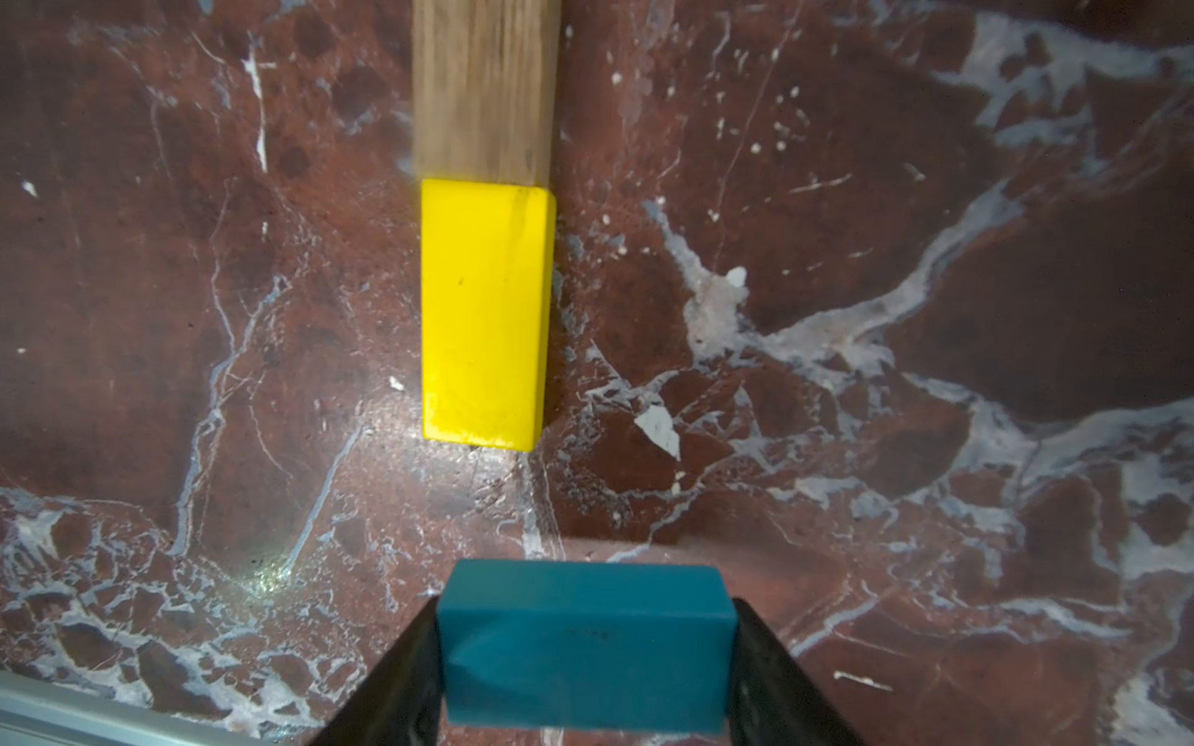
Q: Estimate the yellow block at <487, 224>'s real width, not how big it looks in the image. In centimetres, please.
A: 3.1
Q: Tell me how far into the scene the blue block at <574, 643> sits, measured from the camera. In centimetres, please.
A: 8.4
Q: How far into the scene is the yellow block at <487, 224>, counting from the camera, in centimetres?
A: 9.8
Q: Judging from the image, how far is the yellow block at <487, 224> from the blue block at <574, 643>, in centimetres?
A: 8.6
